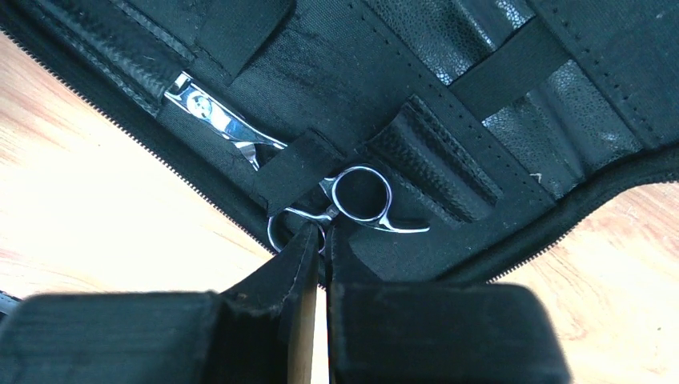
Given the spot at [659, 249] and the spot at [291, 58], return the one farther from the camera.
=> the spot at [659, 249]
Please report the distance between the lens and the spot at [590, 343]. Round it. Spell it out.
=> seventeen centimetres
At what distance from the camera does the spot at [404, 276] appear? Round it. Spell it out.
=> fifteen centimetres
